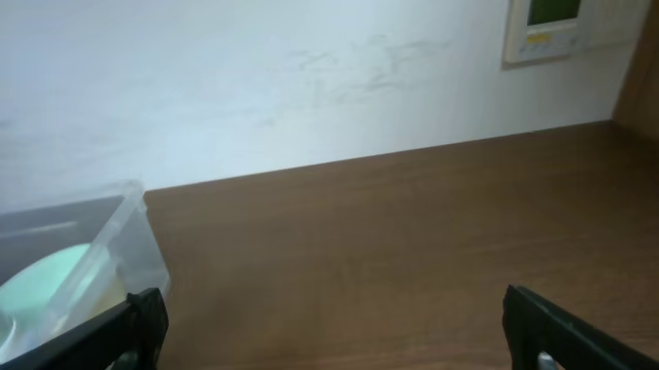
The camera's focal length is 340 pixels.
Relative to the camera, the surface at (97, 122) sits at a depth of 0.587 m.
The surface at (614, 143) lies at a distance from the surface at (97, 122) of about 0.896 m.
The estimated depth of the surface at (431, 225) from the camera is 0.449 m.
The surface at (104, 159) is at a depth of 0.622 m.
